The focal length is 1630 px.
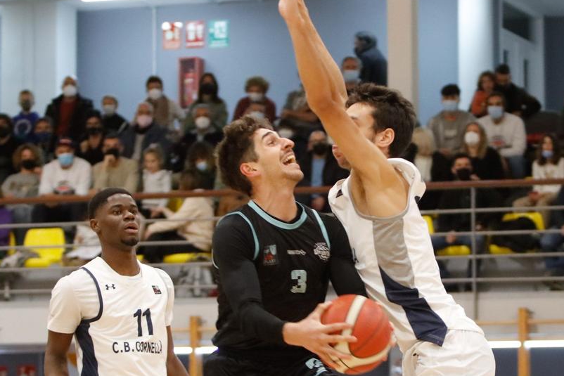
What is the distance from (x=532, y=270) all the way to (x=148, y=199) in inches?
164

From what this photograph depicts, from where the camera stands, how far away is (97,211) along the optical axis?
701 cm

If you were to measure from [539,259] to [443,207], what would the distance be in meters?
1.52

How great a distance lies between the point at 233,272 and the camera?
220 inches

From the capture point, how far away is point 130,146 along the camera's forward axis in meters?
19.4

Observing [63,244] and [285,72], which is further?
[285,72]

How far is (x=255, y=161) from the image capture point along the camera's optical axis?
5922mm

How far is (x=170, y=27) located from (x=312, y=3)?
214 cm

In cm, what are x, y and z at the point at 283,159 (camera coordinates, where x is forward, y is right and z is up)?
(589, 0, 10)

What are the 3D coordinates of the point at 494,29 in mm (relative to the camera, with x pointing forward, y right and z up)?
(21641, 2823, 2113)

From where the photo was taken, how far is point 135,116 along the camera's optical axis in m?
20.7

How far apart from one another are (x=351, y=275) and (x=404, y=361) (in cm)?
36

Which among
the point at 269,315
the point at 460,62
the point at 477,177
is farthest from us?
the point at 460,62

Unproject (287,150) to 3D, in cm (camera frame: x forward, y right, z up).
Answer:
(595, 2, 14)

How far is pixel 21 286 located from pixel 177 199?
217cm

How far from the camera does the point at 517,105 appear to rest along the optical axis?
60.1 ft

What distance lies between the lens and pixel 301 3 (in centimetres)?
557

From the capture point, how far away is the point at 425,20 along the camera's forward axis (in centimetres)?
2224

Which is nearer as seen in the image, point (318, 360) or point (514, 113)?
point (318, 360)

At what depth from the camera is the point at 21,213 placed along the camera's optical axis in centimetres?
1819

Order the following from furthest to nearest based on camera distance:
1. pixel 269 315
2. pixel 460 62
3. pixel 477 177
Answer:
1. pixel 460 62
2. pixel 477 177
3. pixel 269 315

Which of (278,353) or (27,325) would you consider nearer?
(278,353)

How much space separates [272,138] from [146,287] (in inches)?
52.9
